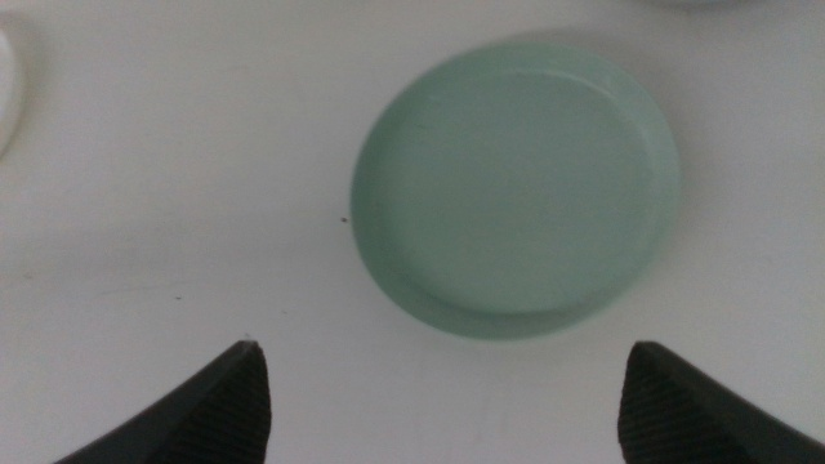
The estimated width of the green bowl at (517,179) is 19.1 cm.
